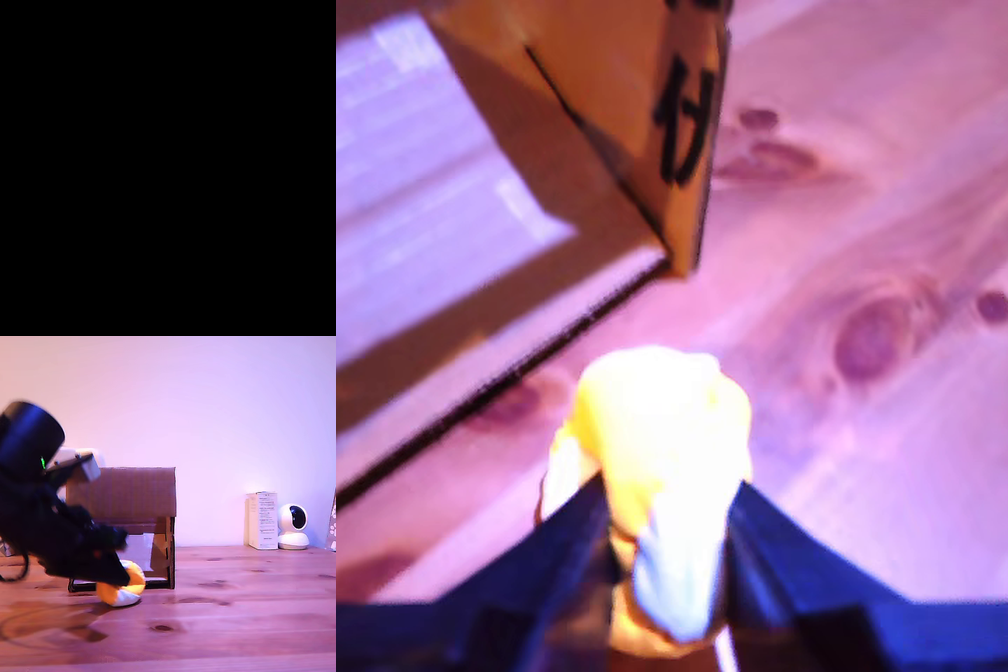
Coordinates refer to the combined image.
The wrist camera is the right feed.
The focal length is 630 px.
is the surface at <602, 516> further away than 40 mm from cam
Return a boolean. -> True
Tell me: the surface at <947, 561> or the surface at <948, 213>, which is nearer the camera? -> surface at <947, 561>
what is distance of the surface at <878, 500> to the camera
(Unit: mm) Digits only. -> 163
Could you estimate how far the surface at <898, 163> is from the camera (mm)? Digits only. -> 235
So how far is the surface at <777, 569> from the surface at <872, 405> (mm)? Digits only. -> 103
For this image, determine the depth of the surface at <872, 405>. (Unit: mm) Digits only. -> 178
